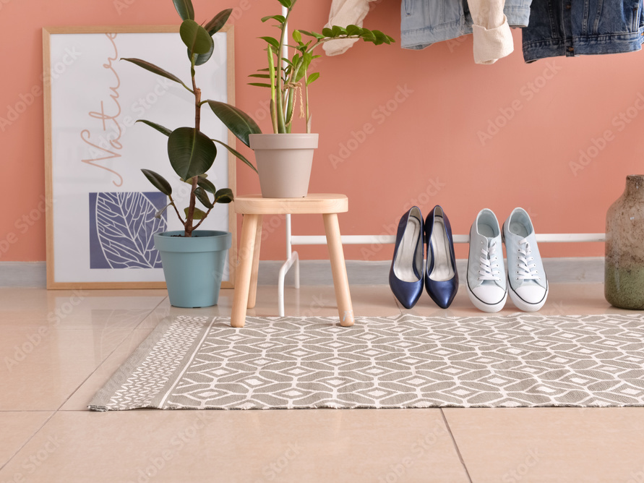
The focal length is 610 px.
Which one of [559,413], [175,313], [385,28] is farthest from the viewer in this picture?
[385,28]

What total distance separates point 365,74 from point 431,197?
511 millimetres

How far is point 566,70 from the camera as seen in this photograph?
2.21 metres

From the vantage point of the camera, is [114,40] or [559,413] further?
[114,40]

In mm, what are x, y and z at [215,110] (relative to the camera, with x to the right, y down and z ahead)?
(-312, -385, 1790)

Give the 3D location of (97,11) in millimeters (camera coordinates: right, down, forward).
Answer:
(-819, -836, 2219)

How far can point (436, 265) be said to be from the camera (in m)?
2.01

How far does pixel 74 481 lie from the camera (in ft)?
2.77

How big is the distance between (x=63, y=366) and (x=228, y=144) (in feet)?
3.66

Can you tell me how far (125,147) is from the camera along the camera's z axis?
7.34 feet

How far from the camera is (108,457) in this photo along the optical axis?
3.01ft

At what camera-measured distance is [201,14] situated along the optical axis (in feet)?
7.28

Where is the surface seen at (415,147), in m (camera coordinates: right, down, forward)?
(0.34, -0.35, 2.25)

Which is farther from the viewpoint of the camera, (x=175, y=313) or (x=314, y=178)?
(x=314, y=178)

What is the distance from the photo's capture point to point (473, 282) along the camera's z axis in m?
1.89

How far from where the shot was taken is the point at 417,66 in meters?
2.22

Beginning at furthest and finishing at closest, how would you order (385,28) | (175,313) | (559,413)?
1. (385,28)
2. (175,313)
3. (559,413)

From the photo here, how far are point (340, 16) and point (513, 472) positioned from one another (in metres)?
1.59

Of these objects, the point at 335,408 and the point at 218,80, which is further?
the point at 218,80

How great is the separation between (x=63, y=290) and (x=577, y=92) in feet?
6.60

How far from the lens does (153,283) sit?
2257mm

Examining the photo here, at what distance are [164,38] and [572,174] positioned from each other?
5.14ft

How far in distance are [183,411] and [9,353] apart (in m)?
0.60
